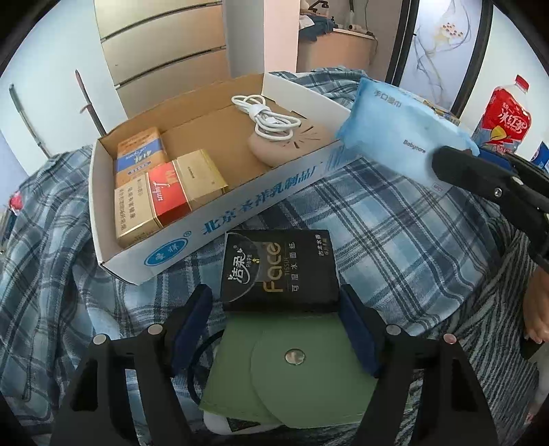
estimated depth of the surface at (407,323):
0.113 m
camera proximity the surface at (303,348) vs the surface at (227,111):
the surface at (303,348)
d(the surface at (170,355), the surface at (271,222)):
0.115 m
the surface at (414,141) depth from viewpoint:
0.080 m
